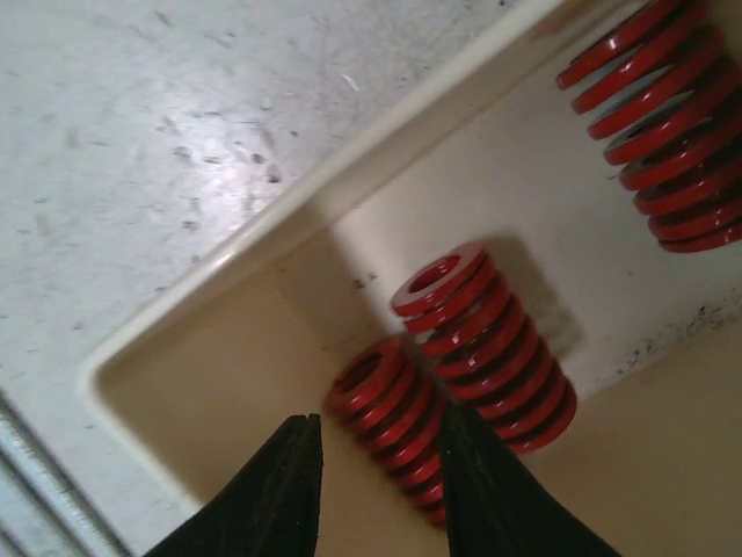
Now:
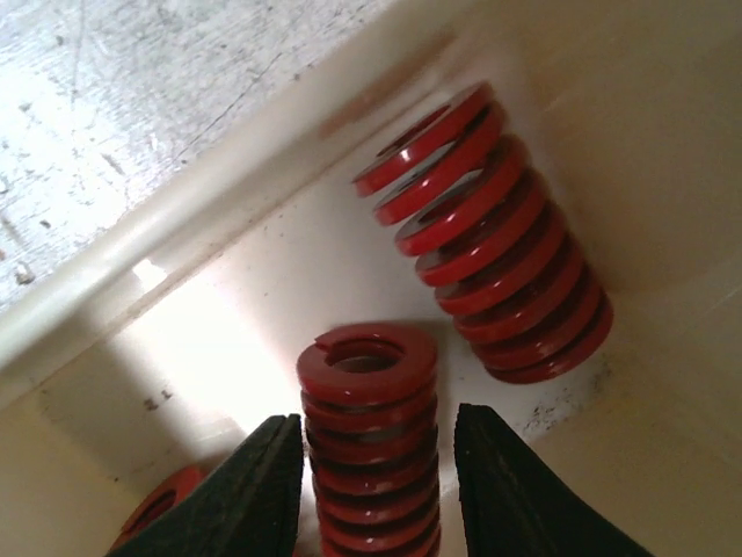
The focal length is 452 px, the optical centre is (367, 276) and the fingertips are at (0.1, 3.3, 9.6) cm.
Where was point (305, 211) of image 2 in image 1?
[503, 115]
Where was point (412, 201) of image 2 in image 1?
[615, 83]
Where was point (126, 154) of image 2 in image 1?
[361, 74]
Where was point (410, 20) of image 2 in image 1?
out of view
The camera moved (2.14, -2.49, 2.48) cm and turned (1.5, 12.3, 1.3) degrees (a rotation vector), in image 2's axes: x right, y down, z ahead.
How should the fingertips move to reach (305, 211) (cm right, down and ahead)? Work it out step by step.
In image 1: (503, 115)
Lens distortion: small
Corrected for the turn = (503, 115) rotated by (-1.5, -12.3, -1.3) degrees = (398, 132)
Disparity in x = 398 - 305 = 93 px
Pixels from centre = 398 - 367 = 31 px
Depth = (focal length * move right - pixels from centre * move ahead) / disparity = (452 * 2.14 - 31 * 2.48) / 93 = (967.28 - 76.88) / 93 = 890.4 / 93 = 9.6 cm
Right of the camera = (x - centre x) * depth / focal length = (305 - 367) * 9.6 / 452 = -1.3 cm
Down from the camera = (y - centre y) * depth / focal length = (211 - 276) * 9.6 / 452 = -1.4 cm
From the fingertips = (right, down, depth) - fingertips = (-1.3, -1.4, 9.6) - (0.1, 3.3, 9.6) = (-1.4, -4.7, 0.0) cm
Between the fingers? no
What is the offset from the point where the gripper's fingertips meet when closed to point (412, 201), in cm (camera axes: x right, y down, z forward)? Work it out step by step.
In image 1: (615, 83)
Lens distortion: small
Corrected for the turn = (615, 83) rotated by (-1.5, -12.3, -1.3) degrees = (495, 108)
Disparity in y = 108 - 201 = -93 px
Pixels from centre = 108 - 276 = -168 px
Depth = (focal length * move down - pixels from centre * move ahead) / disparity = (452 * (-2.49) - (-168) * 2.48) / (-93) = (-1125.48 - (-416.64)) / (-93) = -708.84 / (-93) = 7.6 cm
Right of the camera = (x - centre x) * depth / focal length = (412 - 367) * 7.6 / 452 = 0.8 cm
Down from the camera = (y - centre y) * depth / focal length = (201 - 276) * 7.6 / 452 = -1.3 cm
From the fingertips = (right, down, depth) - fingertips = (0.8, -1.3, 7.6) - (0.1, 3.3, 9.6) = (0.7, -4.6, -2.0) cm
Between the fingers? no
